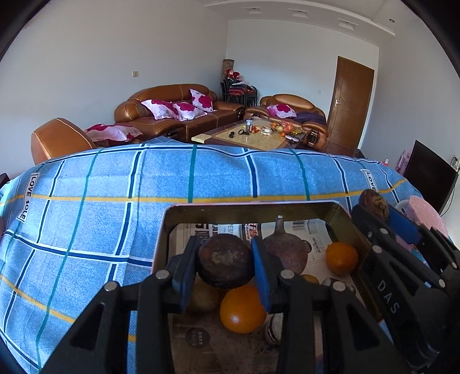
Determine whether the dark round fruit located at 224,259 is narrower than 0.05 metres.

yes

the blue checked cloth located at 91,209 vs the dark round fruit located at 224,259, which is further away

The blue checked cloth lies farther out.

